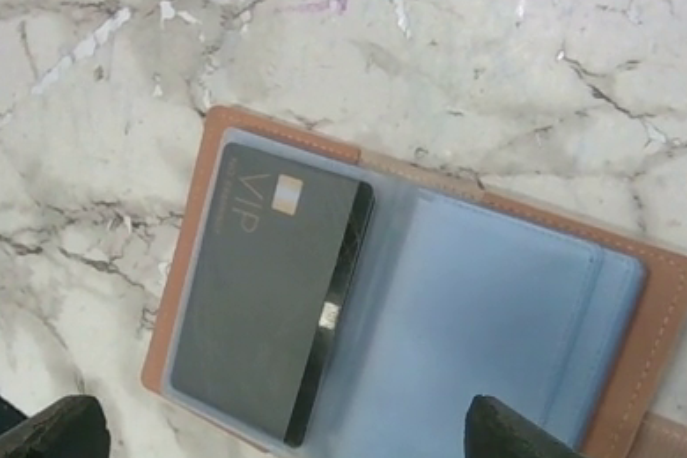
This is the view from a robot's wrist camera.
approx. length of the dark grey credit card @ column 291, row 210:
8.5 cm
the dark grey credit card @ column 291, row 210 camera range:
23.5 cm
